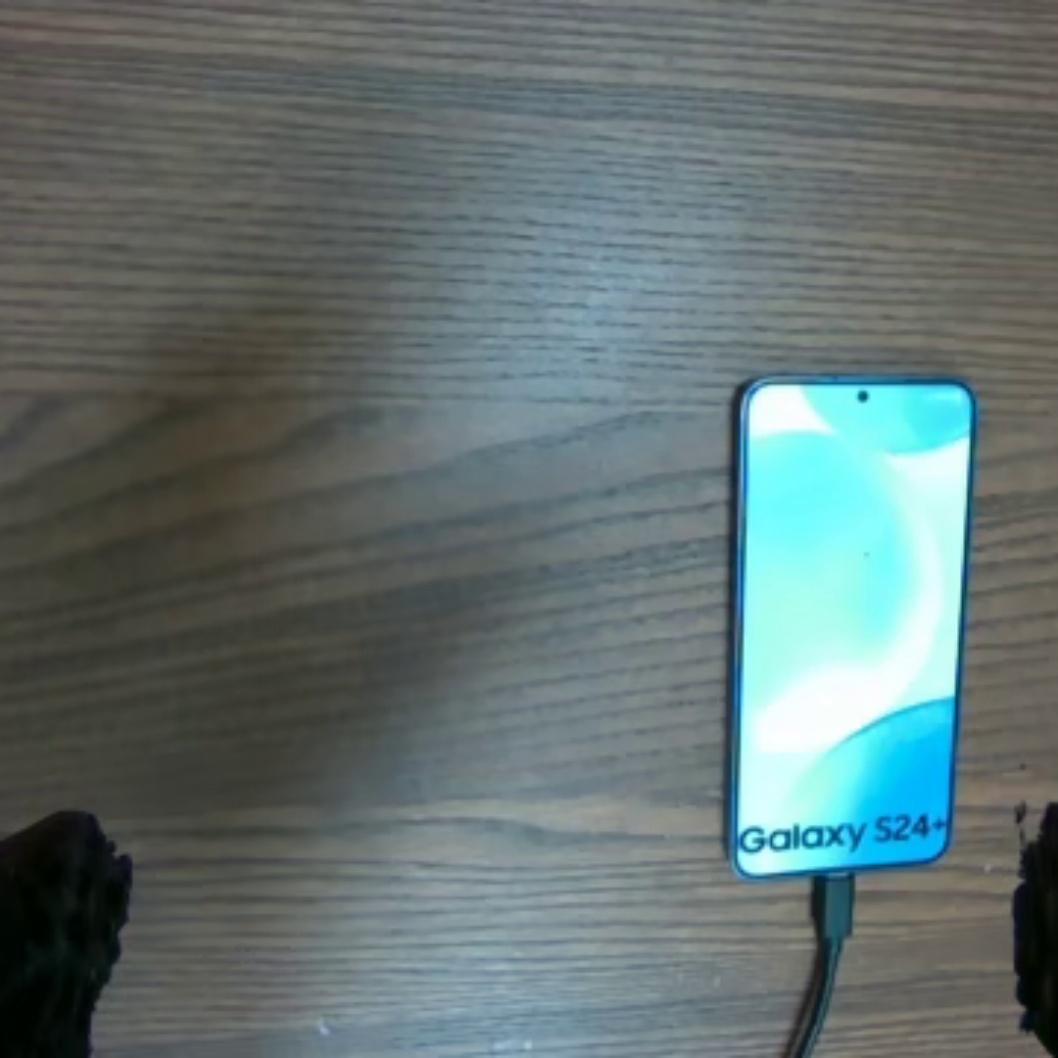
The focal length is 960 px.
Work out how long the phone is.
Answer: 6.1 inches
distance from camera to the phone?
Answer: 11.3 inches
